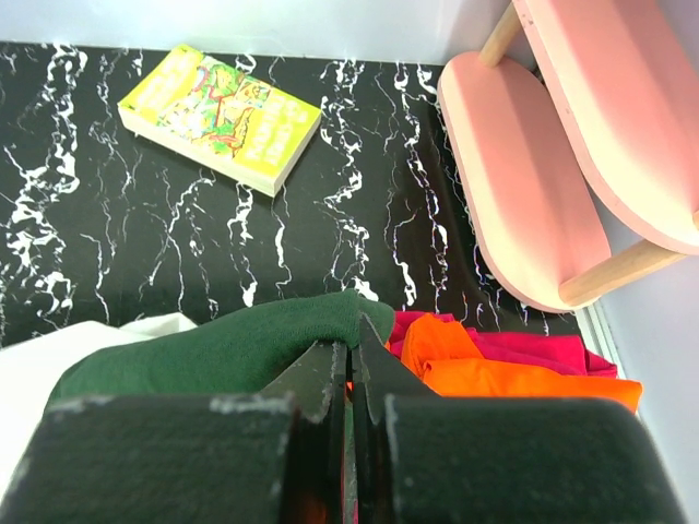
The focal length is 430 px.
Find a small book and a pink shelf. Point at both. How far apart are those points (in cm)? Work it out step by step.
Small book: at (218, 115), depth ≈ 50.0 cm
Pink shelf: at (524, 186), depth ≈ 54.4 cm
Difference across the image ≈ 38.4 cm
Depth difference = 54.4 - 50.0 = 4.4 cm
Straight-line distance = √(difference across the image² + depth difference²) = √(38.4² + 4.4²) = 38.7 cm
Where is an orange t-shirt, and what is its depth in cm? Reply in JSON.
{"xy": [492, 366], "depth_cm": 35.7}
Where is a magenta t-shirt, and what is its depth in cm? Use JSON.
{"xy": [546, 349], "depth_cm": 45.9}
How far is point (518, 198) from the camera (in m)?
0.533
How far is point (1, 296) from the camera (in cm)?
40.6
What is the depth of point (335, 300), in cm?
13.6
